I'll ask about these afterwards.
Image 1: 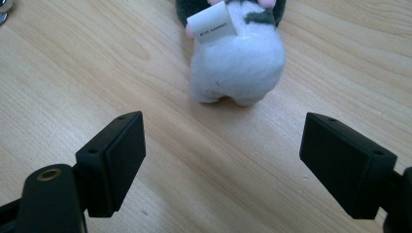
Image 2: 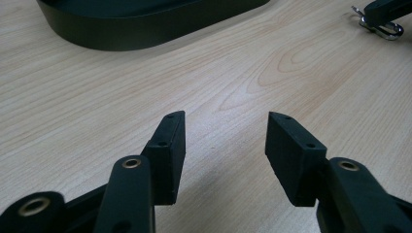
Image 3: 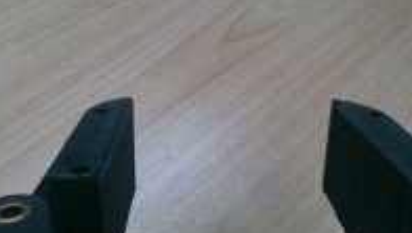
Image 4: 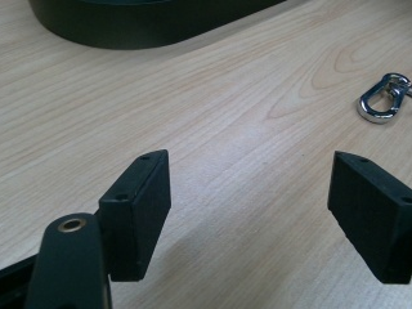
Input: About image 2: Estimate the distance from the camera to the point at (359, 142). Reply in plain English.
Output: 0.156 m or so.
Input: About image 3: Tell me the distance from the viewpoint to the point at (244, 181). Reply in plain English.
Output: About 0.148 m.
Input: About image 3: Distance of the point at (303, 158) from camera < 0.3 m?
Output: Yes
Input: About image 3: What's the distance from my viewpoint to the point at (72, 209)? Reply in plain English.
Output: 0.073 m or so.
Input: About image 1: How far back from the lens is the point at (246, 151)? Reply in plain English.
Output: 0.137 m, roughly.
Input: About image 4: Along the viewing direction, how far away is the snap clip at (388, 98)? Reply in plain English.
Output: The snap clip at (388, 98) sits about 0.180 m away.
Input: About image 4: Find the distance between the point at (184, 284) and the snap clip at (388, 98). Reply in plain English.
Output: Somewhere around 0.173 m.
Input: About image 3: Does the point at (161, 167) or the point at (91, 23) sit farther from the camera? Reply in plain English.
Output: The point at (91, 23).
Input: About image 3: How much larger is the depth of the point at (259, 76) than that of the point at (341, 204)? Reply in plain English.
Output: Roughly 0.079 m.
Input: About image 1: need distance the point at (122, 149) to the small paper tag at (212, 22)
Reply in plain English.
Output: Straight line: 0.063 m.
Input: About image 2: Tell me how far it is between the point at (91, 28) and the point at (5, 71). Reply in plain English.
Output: It comes to 0.073 m.
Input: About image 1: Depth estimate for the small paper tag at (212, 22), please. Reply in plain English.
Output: I'd estimate 0.090 m.
